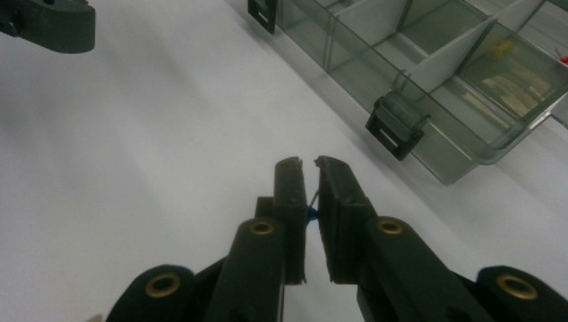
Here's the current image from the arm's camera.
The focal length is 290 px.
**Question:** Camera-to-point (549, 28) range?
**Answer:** Approximately 183 mm.

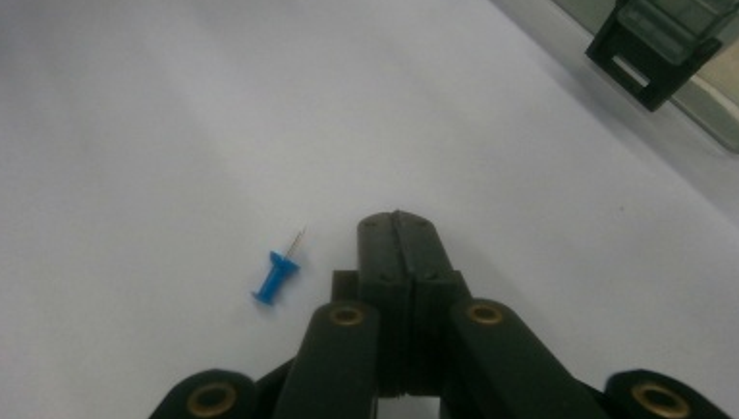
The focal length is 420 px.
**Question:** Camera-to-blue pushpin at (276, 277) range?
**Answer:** Approximately 114 mm.

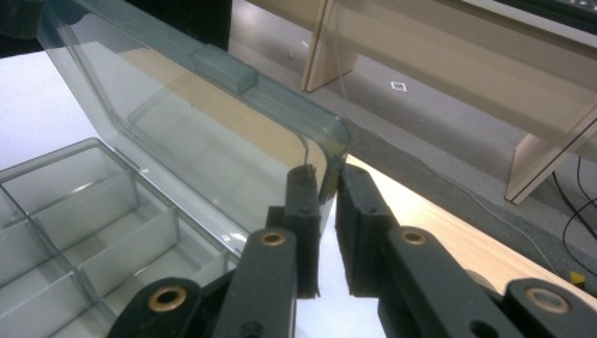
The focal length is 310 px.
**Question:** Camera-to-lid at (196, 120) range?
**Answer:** Approximately 160 mm.

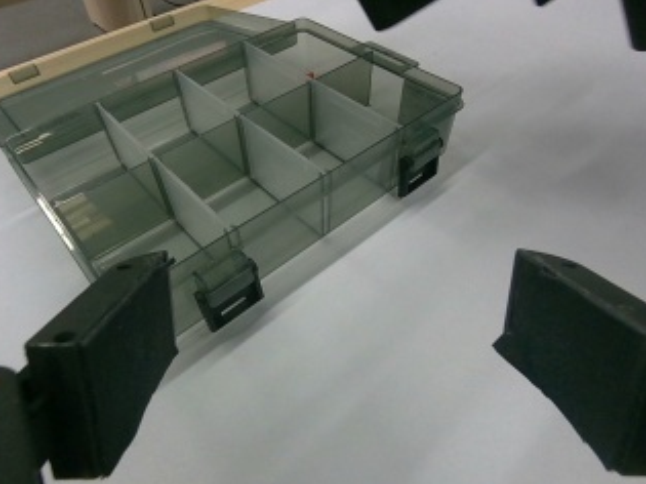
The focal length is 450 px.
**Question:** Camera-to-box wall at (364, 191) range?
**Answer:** Approximately 219 mm.

